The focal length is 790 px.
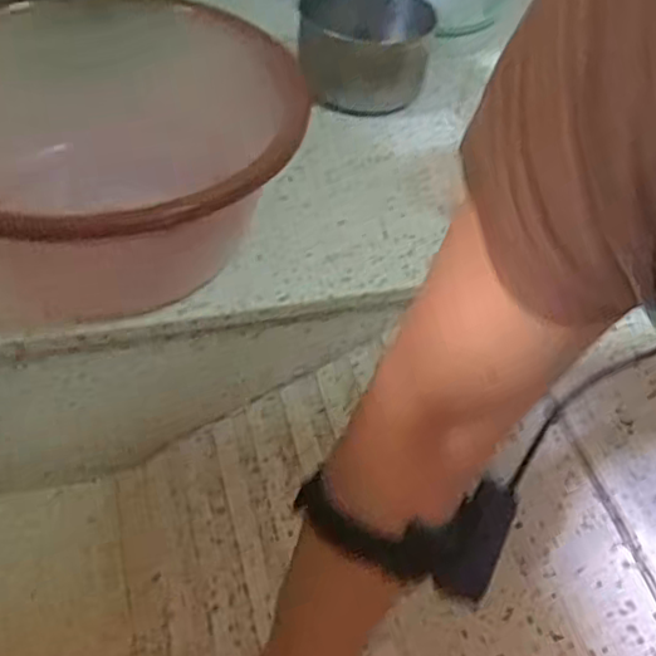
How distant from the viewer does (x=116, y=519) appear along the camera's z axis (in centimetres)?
66.9

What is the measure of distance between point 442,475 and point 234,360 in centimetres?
27.6

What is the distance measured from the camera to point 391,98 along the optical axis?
30.57 inches

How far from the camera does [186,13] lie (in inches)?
25.06

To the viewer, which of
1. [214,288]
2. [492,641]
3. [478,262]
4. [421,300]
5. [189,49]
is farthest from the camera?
[189,49]

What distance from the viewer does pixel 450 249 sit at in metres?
0.354

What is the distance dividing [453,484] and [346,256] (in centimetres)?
26.7

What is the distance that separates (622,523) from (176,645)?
0.338 m

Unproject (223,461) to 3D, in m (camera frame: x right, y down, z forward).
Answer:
(-0.089, 0.113, 0.672)

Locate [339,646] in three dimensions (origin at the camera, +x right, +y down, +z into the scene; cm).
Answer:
(0.7, 19.4, 48.4)

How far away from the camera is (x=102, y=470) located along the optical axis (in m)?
0.684

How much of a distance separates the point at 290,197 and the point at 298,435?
0.204 meters

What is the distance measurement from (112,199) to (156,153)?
6.2cm

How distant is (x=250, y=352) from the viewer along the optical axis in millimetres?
638

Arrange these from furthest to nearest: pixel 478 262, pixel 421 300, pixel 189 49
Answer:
pixel 189 49 → pixel 421 300 → pixel 478 262

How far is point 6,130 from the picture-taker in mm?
691

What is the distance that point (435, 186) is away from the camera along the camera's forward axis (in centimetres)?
70.6

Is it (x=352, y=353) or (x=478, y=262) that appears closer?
(x=478, y=262)

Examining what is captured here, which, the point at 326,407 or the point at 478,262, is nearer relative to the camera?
the point at 478,262

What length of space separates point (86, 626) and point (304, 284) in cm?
30.9

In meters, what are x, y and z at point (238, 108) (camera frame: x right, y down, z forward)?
(-0.086, -0.209, 0.747)

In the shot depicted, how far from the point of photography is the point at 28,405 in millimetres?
613

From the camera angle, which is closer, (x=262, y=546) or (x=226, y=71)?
(x=262, y=546)
